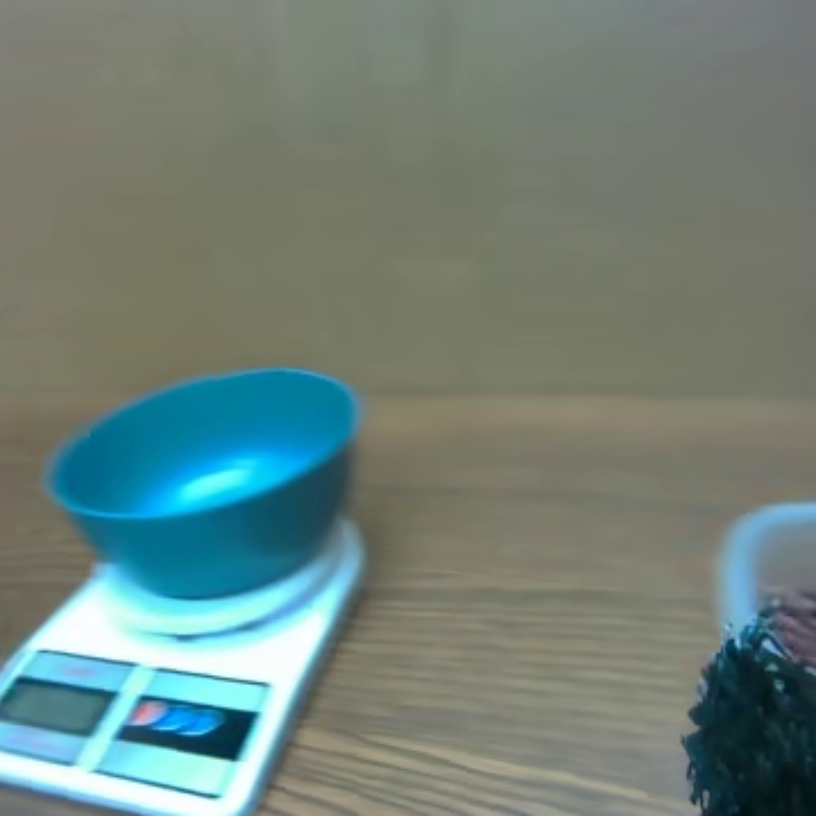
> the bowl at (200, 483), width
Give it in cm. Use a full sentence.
The span of the bowl at (200, 483) from edge to edge is 13.8 centimetres.
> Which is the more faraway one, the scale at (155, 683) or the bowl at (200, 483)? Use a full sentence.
Between the scale at (155, 683) and the bowl at (200, 483), the object deeper in the scene is the bowl.
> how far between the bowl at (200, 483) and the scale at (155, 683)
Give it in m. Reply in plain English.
Straight-line distance, the bowl at (200, 483) to the scale at (155, 683): 0.146 metres.
